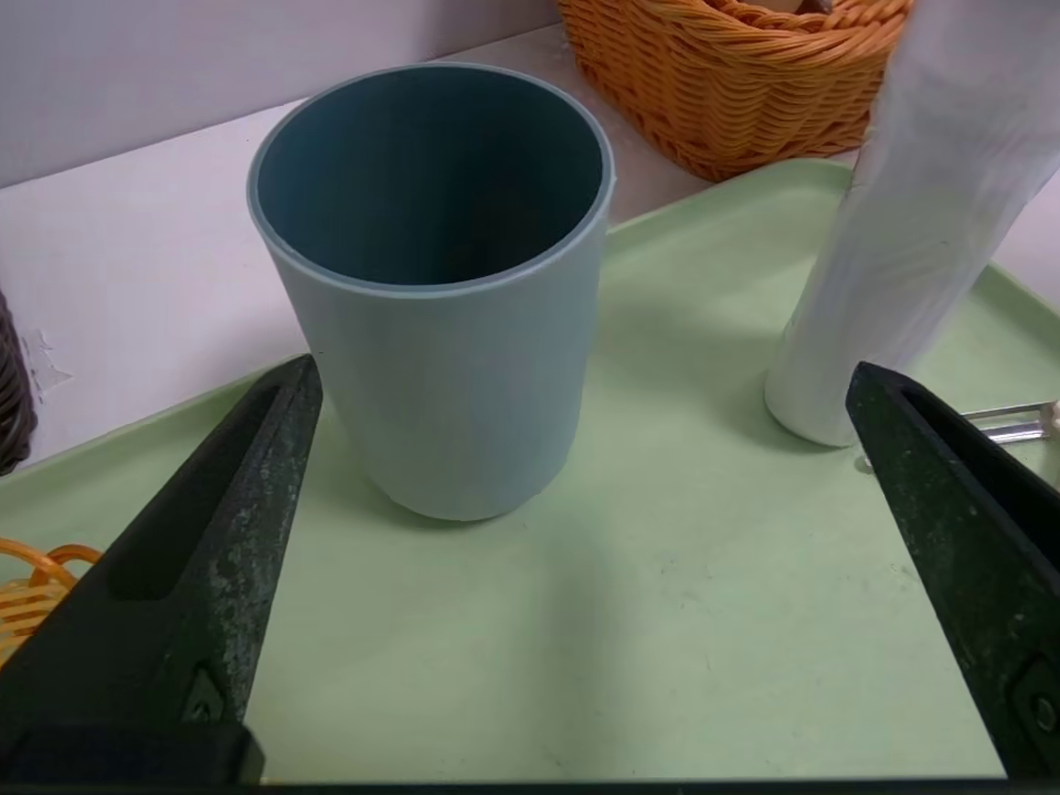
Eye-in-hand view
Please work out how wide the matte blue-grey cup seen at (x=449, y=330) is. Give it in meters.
0.066 m.
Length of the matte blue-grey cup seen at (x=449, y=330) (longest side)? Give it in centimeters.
11.3 cm.
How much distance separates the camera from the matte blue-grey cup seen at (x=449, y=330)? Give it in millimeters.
129 mm.
